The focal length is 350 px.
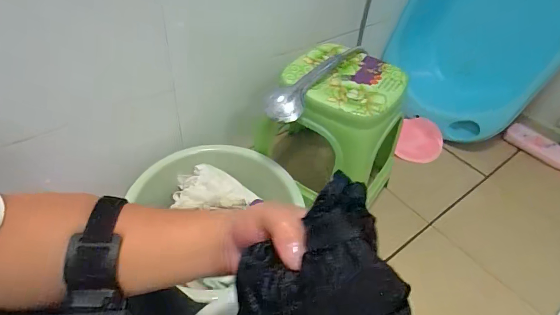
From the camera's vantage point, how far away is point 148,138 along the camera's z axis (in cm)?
85.0

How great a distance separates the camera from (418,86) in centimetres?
109.3

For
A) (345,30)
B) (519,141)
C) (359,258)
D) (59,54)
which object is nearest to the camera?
(359,258)

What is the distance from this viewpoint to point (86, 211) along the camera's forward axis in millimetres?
263

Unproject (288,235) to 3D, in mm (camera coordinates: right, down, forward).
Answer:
(4, 44, 202)

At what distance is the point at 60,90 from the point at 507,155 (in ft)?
3.980

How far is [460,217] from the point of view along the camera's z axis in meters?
0.940

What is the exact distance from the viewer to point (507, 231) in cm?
91.6

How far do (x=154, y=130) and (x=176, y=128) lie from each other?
5.0 centimetres

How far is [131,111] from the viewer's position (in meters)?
0.788

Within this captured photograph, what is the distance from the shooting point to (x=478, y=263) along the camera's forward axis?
0.857 m

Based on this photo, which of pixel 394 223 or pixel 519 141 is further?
pixel 519 141

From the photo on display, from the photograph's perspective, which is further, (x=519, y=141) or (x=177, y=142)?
(x=519, y=141)

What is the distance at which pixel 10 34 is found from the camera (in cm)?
58.2

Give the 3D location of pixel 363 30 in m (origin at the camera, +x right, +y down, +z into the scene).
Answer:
(0.243, -0.373, 1.023)

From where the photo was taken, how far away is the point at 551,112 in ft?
3.718

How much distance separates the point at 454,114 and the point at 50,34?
41.48 inches

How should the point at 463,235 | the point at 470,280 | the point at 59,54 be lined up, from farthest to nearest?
the point at 463,235, the point at 470,280, the point at 59,54

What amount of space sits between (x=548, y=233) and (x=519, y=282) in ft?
0.581

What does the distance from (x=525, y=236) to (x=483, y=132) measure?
0.305 metres

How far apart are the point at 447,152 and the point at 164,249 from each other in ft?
3.375

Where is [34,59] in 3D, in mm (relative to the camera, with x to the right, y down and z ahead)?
(-467, -187, 636)

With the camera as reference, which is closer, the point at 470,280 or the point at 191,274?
the point at 191,274
